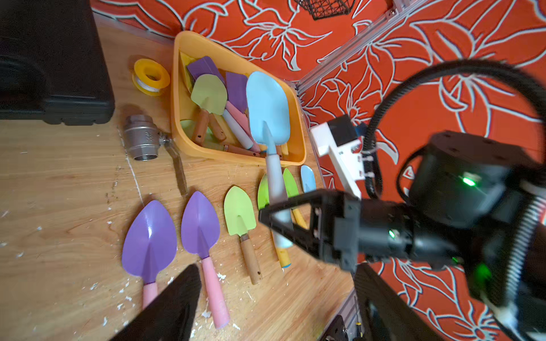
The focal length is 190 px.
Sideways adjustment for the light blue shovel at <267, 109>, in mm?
12 millimetres to the left
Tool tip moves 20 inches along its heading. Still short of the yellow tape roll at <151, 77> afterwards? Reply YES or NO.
NO
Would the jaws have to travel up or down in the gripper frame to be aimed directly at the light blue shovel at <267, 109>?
up
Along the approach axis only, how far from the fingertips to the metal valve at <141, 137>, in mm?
222 millimetres
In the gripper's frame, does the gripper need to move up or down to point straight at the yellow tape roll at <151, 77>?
up
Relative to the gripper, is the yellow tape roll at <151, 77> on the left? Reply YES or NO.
YES
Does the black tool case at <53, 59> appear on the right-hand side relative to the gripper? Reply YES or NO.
NO
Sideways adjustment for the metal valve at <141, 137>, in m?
0.210 metres to the left
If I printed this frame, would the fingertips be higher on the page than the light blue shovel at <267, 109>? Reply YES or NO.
NO
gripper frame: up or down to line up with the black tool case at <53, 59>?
up
